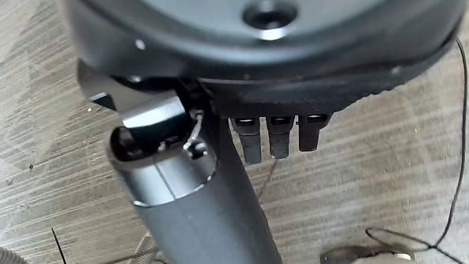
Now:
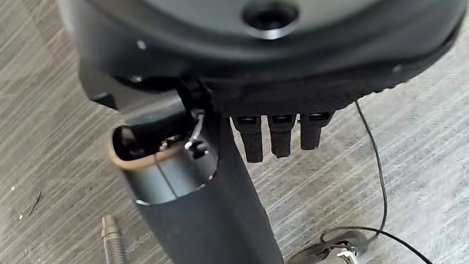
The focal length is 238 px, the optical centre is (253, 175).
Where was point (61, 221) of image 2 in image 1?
hidden
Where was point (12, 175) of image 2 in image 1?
hidden
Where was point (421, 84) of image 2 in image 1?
out of view
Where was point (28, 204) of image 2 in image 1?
hidden
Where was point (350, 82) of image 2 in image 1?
on the gripper
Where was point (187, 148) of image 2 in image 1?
moved
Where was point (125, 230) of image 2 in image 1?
hidden
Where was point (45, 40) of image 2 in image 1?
out of view
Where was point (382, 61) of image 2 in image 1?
on the gripper
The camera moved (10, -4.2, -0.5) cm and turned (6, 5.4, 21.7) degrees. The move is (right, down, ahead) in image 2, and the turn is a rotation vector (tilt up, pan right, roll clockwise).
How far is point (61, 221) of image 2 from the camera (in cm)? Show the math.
Same point in image 1: hidden, so can't triangulate
Depth ~ 72.0 cm
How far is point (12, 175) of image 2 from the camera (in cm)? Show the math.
Same point in image 1: hidden, so can't triangulate
Depth ~ 79.2 cm
